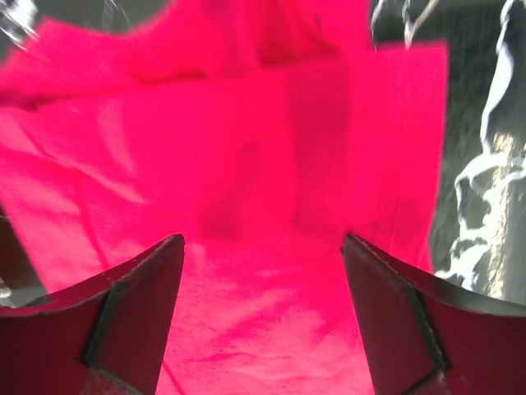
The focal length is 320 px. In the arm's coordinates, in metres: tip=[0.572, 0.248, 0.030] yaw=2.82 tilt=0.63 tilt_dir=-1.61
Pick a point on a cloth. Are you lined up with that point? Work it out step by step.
Cloth: at (249, 127)
Where the gripper would land, going straight down: (266, 236)
Offset right in the picture ≈ -0.007 m
Offset up in the picture ≈ 0.052 m
Picture right, in the arm's axes = (cos(yaw), sin(yaw)) = (cos(2.82), sin(2.82)) = (-0.949, 0.316)
Picture up, in the arm's axes = (-sin(yaw), cos(yaw)) = (-0.316, -0.949)
Move = offset right × picture right + offset up × picture up = -0.007 × (-0.949, 0.316) + 0.052 × (-0.316, -0.949) = (-0.010, -0.052) m
Target = tip + move = (0.572, 0.248) + (-0.010, -0.052) = (0.562, 0.196) m
Distance to move = √((-0.010)² + (-0.052)²) = 0.053 m
Lined up (within 0.02 m)? 0.053 ≥ 0.02, so no
